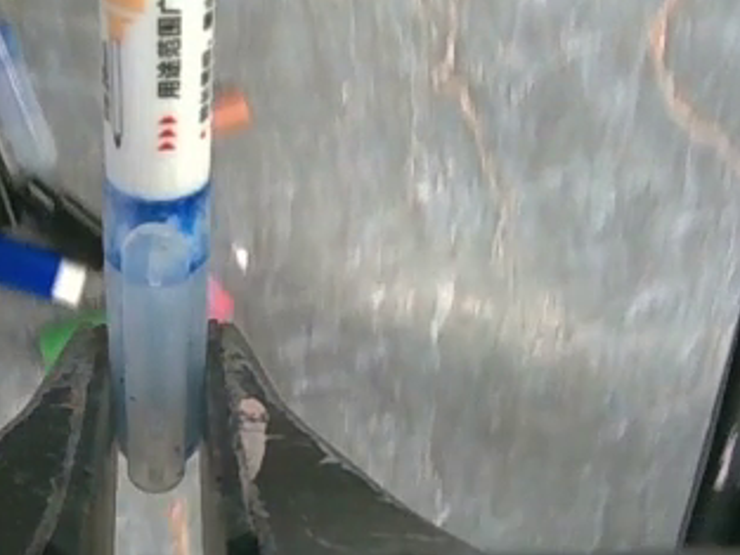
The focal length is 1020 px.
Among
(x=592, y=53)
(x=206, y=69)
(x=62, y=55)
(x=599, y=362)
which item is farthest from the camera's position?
(x=599, y=362)

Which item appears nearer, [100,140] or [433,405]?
[100,140]

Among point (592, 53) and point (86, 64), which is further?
point (592, 53)

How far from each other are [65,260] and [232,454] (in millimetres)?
208

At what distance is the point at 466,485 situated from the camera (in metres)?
0.344

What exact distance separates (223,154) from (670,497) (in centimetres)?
18.5

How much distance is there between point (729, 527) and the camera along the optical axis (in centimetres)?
36.8

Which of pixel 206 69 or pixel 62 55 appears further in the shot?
pixel 62 55

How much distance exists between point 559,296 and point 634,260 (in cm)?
2.6

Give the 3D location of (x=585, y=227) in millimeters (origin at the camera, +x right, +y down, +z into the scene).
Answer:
(64, -16, 334)

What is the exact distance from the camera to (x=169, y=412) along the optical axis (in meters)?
0.118

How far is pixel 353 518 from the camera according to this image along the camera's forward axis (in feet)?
0.270

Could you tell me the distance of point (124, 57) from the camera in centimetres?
9.1

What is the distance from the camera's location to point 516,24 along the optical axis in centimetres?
31.5

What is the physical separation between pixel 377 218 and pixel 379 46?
0.052m

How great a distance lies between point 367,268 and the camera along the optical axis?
0.320 metres

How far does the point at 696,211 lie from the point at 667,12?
6.2 cm

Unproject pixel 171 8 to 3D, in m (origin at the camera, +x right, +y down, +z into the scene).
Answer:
(-0.018, -0.024, 0.089)

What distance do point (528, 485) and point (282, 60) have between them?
158 mm

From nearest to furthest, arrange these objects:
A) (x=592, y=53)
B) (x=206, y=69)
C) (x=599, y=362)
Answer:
1. (x=206, y=69)
2. (x=592, y=53)
3. (x=599, y=362)

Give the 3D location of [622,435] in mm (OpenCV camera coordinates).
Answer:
(78, 50, 352)

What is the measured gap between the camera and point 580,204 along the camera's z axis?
0.332 m

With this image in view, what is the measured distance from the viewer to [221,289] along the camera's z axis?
1.013 feet
